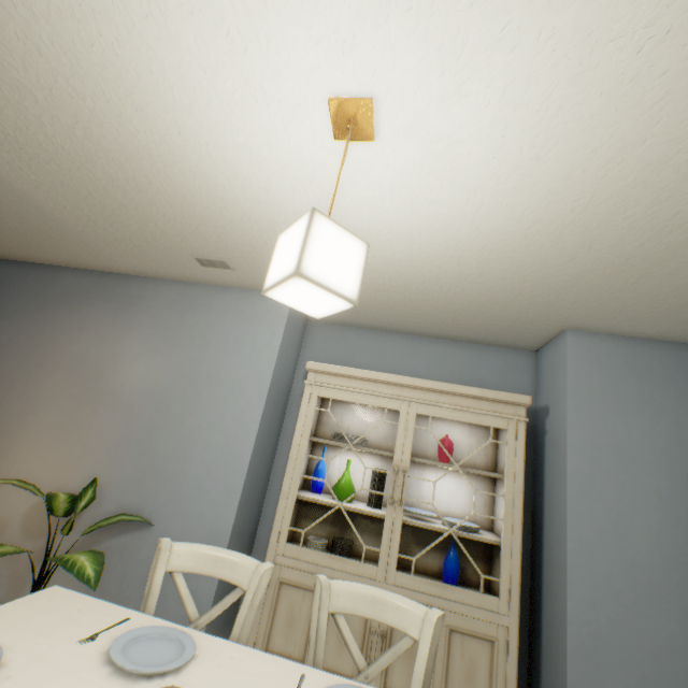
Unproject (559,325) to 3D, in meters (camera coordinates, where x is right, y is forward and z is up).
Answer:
(1.44, 2.29, 0.13)

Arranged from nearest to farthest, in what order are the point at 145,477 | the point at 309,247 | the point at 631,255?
the point at 309,247
the point at 631,255
the point at 145,477

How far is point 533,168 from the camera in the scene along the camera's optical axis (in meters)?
1.22

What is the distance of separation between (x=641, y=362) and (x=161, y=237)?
3.16 m

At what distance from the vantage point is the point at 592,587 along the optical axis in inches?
73.0

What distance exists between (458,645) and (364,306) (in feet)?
6.94

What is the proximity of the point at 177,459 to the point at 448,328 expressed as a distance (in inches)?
86.1

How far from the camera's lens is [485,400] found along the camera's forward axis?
2.25 m

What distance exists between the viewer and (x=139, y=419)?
2484 mm

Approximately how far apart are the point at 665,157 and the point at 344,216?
1.17 meters

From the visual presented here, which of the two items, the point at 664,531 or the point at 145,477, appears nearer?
the point at 664,531

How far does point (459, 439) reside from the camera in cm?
256

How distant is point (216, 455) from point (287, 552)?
768mm

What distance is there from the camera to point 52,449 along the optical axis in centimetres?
249

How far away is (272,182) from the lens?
5.04 feet

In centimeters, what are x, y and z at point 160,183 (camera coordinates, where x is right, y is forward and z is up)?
(-90, 169, 79)

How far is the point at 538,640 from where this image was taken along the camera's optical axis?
2.09 m

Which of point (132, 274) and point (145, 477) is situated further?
point (132, 274)

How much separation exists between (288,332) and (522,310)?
165 cm

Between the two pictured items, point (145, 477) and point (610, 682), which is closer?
point (610, 682)

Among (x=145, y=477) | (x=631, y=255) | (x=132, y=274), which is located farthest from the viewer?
(x=132, y=274)

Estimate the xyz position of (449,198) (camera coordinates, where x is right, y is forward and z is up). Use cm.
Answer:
(44, 142, 60)

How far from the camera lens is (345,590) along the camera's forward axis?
1.31m
